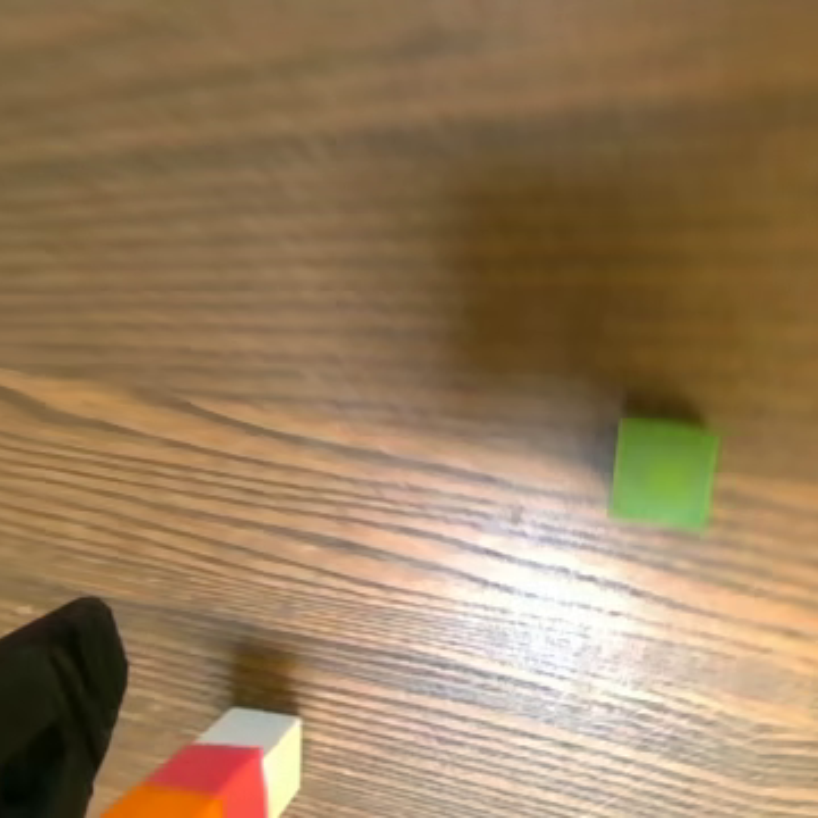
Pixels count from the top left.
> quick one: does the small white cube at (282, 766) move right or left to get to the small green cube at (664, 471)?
right
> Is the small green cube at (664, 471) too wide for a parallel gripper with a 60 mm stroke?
no
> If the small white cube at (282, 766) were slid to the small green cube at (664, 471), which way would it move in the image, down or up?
up
